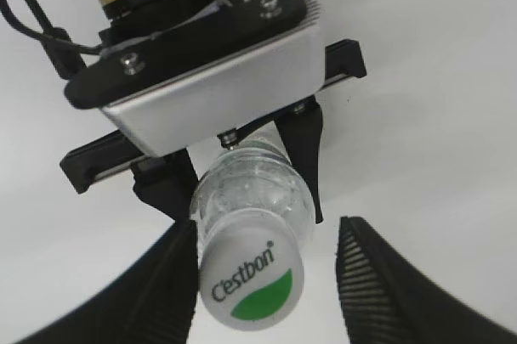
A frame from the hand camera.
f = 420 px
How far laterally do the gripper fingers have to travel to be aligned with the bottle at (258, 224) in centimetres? 0.3 left
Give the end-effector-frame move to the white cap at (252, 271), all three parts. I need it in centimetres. 0.5 left, 0.2 down and 0.8 back
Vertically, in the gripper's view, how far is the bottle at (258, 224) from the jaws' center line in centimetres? 0.9 up
